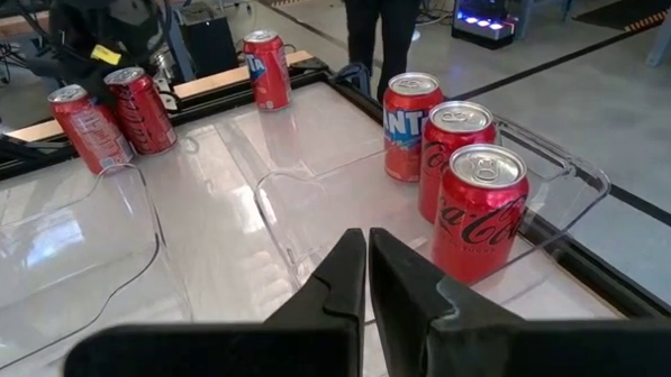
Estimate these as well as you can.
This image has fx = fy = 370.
Determine the additional camera distance of the surface at x=649, y=42 over the surface at x=560, y=255. No need to be exact. 2422 mm.
Determine the additional camera distance of the surface at x=162, y=222 over the surface at x=196, y=270. No need to be exact. 66 mm.
Determine the additional camera distance of the surface at x=201, y=284 over the surface at x=608, y=281. No need to be exact. 56 mm.
How far back from the lens is the surface at x=331, y=267? No need to be exact. 78 mm.
In three-dimensional space, how far apart are the surface at x=196, y=270 and the surface at x=560, y=255? No need to be exact. 376 mm.
